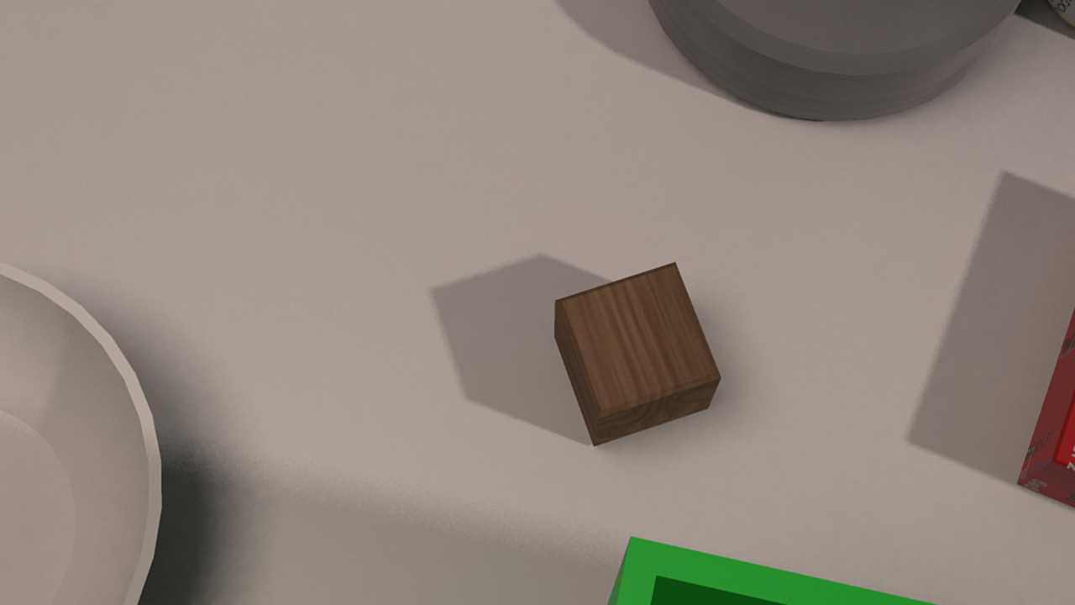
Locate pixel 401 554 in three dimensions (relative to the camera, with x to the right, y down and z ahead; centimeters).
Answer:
(-3.5, 6.5, 36.2)

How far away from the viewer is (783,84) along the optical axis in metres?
0.383

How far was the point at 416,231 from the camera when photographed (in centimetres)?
39.1

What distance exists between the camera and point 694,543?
0.362 metres

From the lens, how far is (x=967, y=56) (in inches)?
15.06

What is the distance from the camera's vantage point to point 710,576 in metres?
0.191

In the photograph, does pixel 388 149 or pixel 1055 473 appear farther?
pixel 388 149

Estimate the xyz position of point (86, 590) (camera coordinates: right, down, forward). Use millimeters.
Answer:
(-111, 71, 348)

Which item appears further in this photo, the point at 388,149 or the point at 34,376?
the point at 388,149

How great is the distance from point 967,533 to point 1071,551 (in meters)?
0.026

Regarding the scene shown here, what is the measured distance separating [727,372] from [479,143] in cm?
9.6

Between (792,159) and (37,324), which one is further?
(792,159)

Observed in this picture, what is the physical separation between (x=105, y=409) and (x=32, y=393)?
2.7 centimetres

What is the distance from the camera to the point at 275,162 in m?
0.398

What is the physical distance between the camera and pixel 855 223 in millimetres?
391

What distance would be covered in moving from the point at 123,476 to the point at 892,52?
22.5 cm

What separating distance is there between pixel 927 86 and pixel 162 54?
0.218 m

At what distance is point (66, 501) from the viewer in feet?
1.189

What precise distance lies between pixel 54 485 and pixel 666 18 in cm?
20.9

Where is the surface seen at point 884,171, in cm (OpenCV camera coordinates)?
(9.8, -3.7, 39.7)

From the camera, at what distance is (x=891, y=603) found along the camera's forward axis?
0.190m
